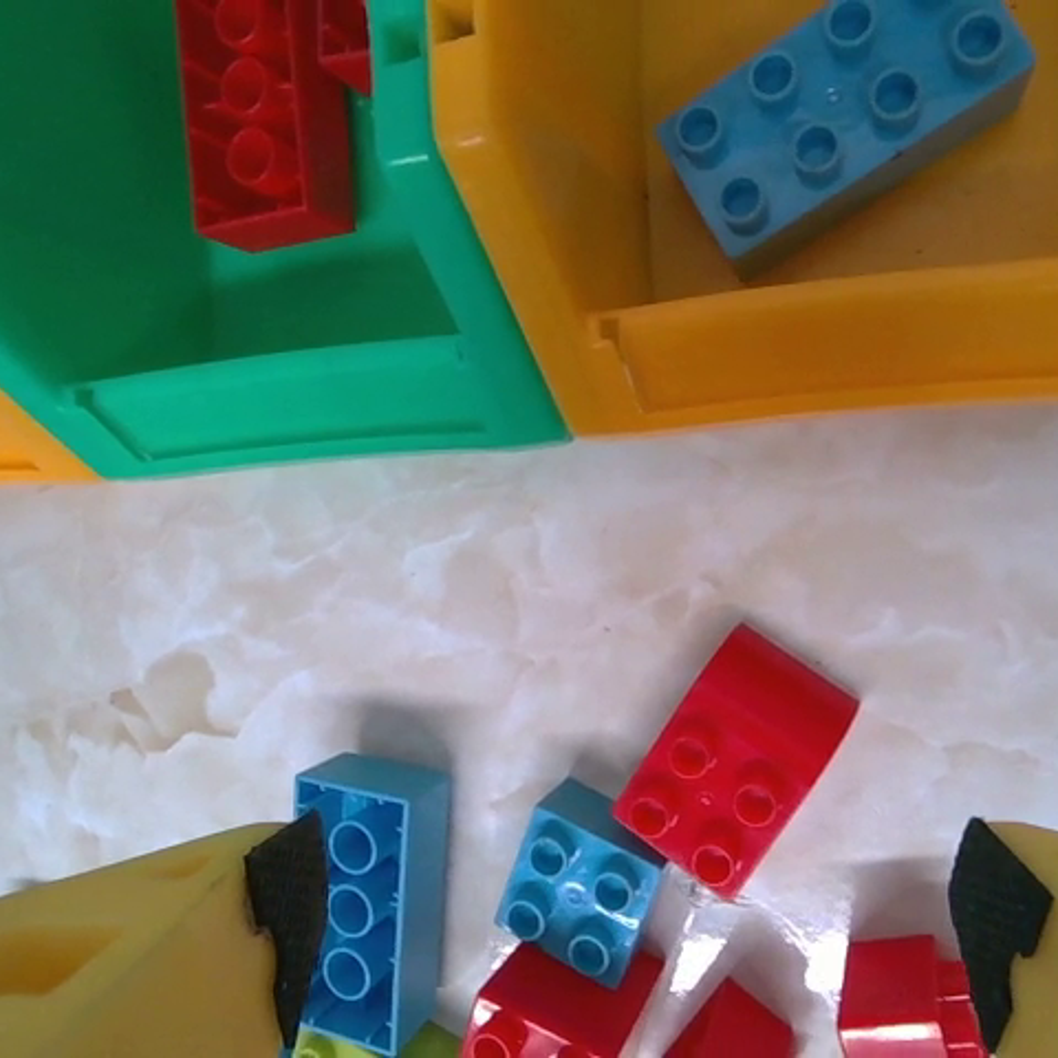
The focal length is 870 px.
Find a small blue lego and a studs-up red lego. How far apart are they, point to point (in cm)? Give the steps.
Small blue lego: pixel (583, 882), depth ≈ 19.0 cm
Studs-up red lego: pixel (746, 748), depth ≈ 17.9 cm
Gap in the image plane ≈ 4.7 cm
Depth gap = 19.0 - 17.9 = 1.1 cm
Distance = sqrt(gap in the image plane^2 + depth gap^2) = sqrt(4.7^2 + 1.1^2) = 4.8 cm
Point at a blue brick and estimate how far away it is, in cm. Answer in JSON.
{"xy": [878, 87], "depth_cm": 15.7}
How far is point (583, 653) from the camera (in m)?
0.21
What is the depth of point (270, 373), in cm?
17.6
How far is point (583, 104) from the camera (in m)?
0.15
